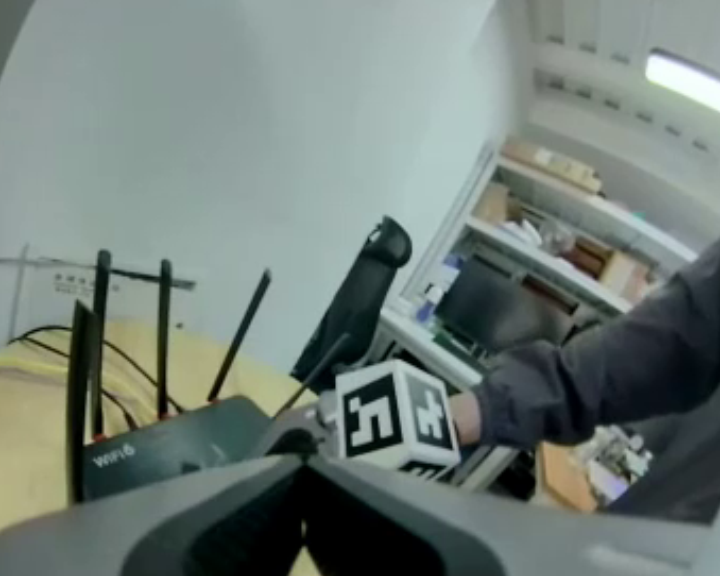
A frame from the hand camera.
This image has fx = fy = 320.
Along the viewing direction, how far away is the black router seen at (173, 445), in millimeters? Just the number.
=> 259
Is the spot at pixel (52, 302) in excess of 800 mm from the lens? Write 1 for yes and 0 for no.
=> 0
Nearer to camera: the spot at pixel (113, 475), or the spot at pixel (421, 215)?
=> spot at pixel (113, 475)
